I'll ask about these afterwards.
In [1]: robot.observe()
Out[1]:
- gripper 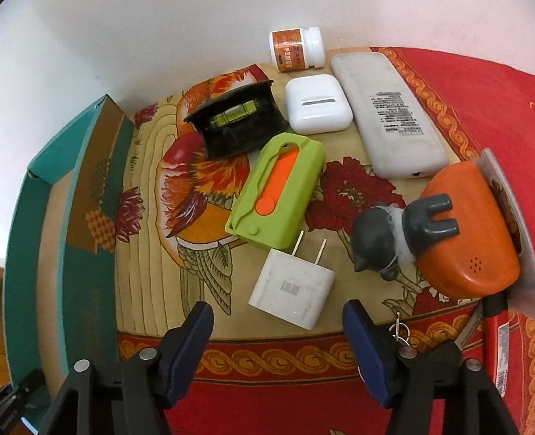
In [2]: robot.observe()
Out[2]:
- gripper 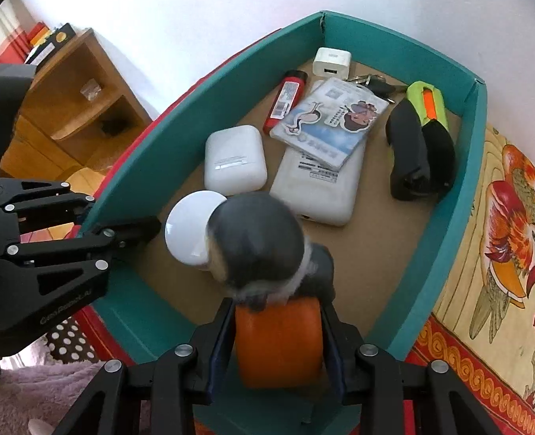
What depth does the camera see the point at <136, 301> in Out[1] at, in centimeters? 15.0 cm.
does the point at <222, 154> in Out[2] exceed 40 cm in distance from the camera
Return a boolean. False
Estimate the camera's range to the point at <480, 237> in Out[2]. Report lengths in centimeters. 13.9 cm.
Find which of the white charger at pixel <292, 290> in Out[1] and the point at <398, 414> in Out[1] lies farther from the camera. The white charger at pixel <292, 290> in Out[1].
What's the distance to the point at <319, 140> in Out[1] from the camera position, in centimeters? 16.1 cm.
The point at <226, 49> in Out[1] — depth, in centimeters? 19.4 cm.
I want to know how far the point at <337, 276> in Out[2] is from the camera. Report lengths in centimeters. 14.6 cm.
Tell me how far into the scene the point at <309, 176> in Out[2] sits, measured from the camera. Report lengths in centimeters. 15.6 cm.
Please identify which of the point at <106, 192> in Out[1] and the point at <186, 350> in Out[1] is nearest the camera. The point at <186, 350> in Out[1].
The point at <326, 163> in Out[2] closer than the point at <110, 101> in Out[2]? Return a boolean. True
